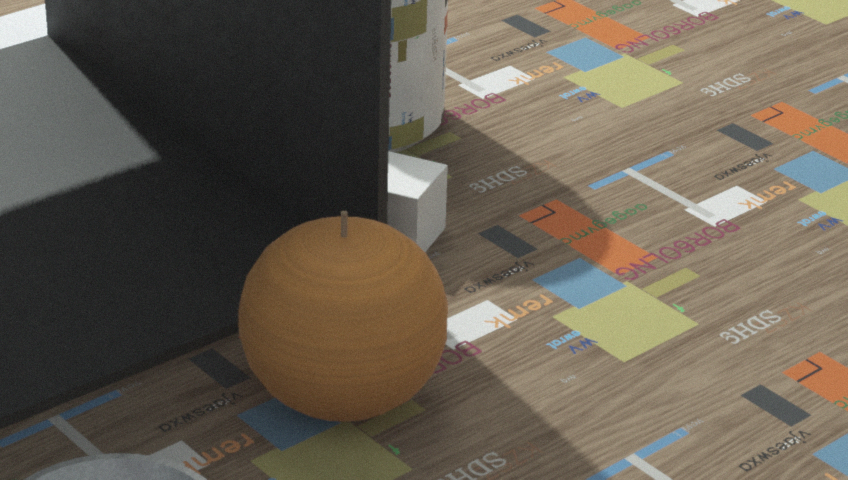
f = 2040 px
Based on this photo, what's the distance between the point at (x=280, y=115) and the point at (x=239, y=437)? Report lengths in centimetres. Use a full sentence. Answer: The real-world distance between the point at (x=280, y=115) and the point at (x=239, y=437) is approximately 18 cm.
Along the viewing direction, how far away is the point at (x=121, y=342)? Report lengths in centimetres. Use a full sentence. Answer: The camera sees the point at (x=121, y=342) at a depth of 82 cm.
Which is farther away in this picture, the point at (x=366, y=356) or the point at (x=2, y=205)? Use a full sentence. Answer: Seen from the camera, of the point at (x=366, y=356) and the point at (x=2, y=205) the further one is the point at (x=2, y=205).
